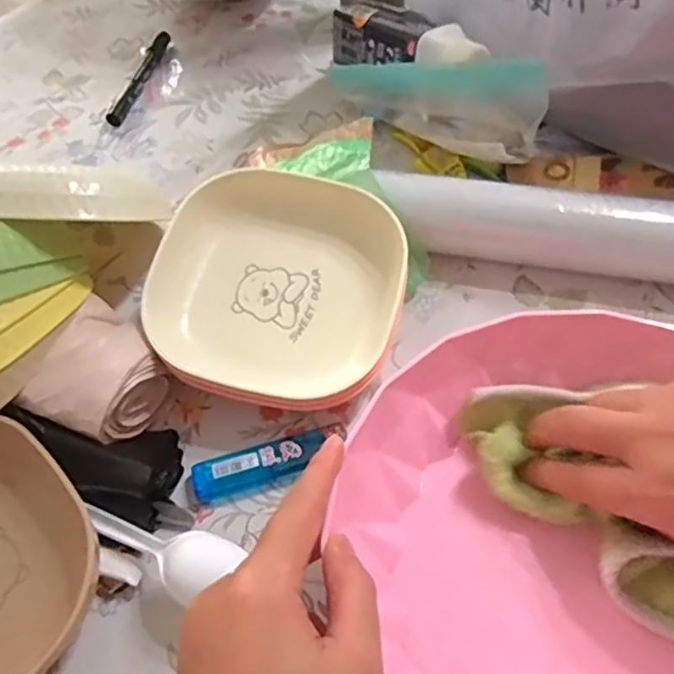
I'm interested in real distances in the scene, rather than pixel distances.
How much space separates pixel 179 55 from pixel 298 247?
12.81 inches

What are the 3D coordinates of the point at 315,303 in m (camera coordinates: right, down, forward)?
(-0.013, -0.021, 0.390)

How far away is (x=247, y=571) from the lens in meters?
0.227

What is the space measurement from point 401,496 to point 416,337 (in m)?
0.111

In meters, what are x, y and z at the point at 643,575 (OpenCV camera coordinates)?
(0.143, 0.111, 0.301)

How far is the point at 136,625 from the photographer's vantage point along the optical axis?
30.8 cm

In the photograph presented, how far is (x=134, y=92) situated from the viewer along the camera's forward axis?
56.6 centimetres

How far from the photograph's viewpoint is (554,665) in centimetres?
28.9

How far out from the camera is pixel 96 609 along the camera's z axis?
313 millimetres

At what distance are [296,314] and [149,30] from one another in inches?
16.60

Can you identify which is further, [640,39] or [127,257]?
[127,257]

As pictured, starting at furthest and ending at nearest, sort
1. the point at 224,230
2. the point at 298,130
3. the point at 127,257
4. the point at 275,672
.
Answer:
the point at 298,130, the point at 127,257, the point at 224,230, the point at 275,672

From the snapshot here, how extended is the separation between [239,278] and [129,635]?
205 millimetres

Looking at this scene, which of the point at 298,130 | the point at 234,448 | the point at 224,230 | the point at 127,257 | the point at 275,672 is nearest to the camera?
the point at 275,672

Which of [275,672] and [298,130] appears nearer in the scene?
[275,672]

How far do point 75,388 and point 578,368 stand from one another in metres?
0.268

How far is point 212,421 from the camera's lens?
1.225ft

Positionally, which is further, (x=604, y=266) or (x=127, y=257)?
(x=127, y=257)

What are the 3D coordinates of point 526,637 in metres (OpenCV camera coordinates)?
(0.087, 0.138, 0.296)

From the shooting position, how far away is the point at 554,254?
41.0cm

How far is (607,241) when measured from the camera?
0.396 meters

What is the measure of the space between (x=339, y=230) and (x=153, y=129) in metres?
0.237

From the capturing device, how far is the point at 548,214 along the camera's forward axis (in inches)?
15.61
